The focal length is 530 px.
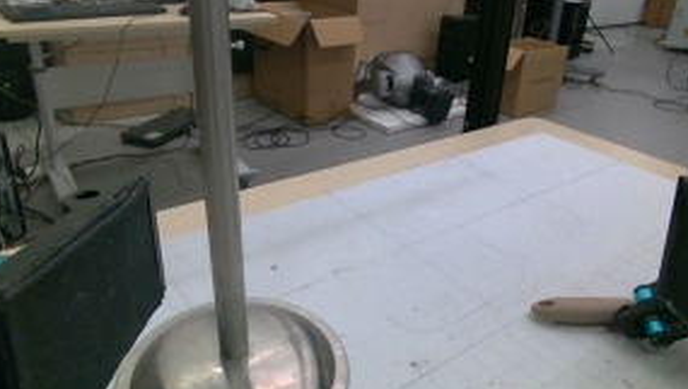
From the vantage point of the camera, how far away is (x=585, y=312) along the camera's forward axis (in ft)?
1.32

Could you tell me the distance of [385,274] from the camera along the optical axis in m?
0.46

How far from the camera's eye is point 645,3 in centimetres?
512.0

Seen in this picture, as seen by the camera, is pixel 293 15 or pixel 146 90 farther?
pixel 293 15

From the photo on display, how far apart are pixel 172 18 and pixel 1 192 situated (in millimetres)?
715

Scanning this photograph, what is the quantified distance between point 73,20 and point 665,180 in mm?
1518

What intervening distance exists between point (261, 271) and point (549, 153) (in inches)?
18.42

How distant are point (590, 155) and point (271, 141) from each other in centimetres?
185.7

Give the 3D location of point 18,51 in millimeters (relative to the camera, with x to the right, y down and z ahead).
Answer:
(-1341, -588, 2153)

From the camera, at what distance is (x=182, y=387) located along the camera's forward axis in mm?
339

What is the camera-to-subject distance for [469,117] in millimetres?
1714

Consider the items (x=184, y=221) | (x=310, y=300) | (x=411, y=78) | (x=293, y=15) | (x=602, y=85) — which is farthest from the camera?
(x=602, y=85)

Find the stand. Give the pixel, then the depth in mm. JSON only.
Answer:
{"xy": [220, 119], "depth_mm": 272}

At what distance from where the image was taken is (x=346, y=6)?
103.77 inches

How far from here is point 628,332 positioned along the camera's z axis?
398 millimetres

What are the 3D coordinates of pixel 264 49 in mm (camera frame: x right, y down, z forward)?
(-418, -766, 2742)

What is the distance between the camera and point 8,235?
5.202 feet

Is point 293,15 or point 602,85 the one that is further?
point 602,85

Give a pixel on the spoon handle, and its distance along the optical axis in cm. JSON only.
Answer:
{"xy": [582, 310], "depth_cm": 40.3}
